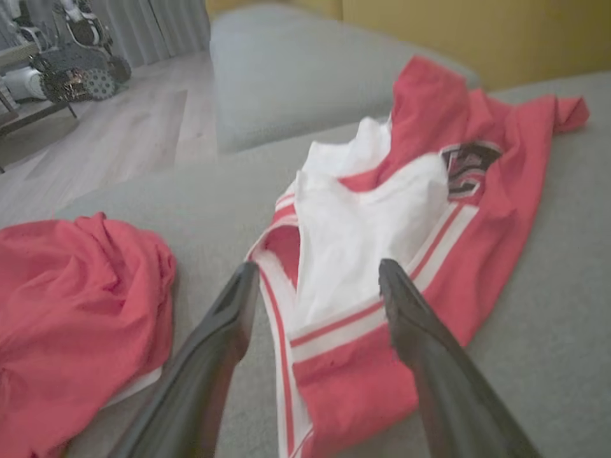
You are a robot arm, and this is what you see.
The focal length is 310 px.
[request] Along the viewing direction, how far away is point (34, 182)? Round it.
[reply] About 55 inches.
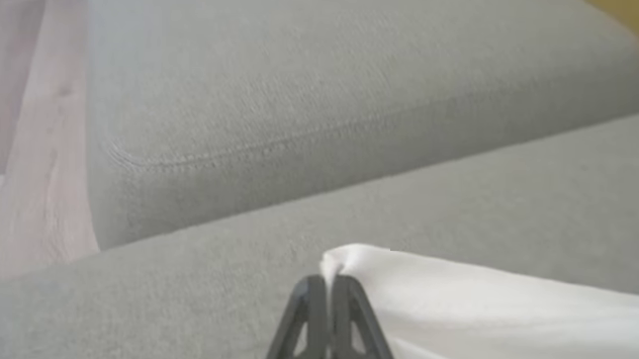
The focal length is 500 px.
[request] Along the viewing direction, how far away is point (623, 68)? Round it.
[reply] About 19 inches.
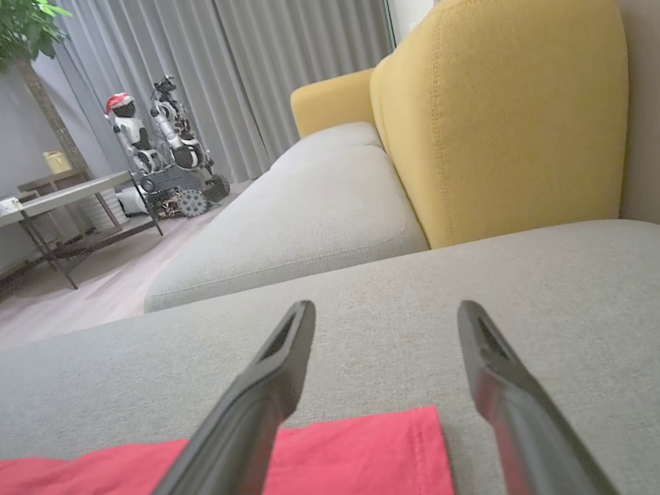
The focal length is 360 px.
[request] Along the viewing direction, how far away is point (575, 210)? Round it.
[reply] About 21 inches.
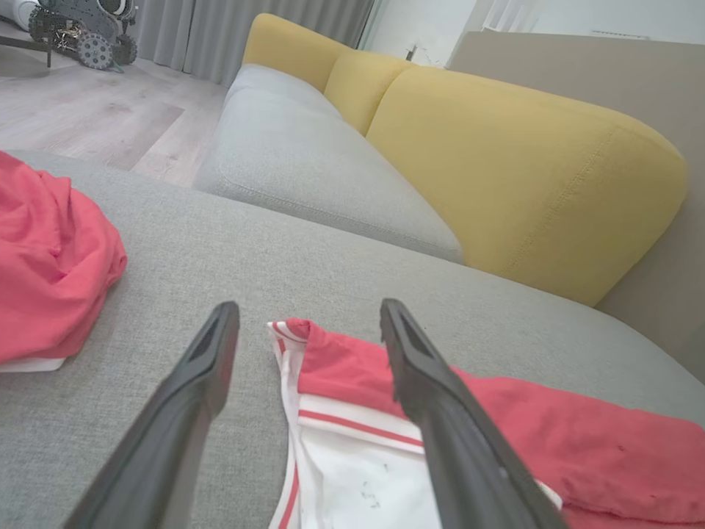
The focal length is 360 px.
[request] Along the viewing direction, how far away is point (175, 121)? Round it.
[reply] About 72 inches.
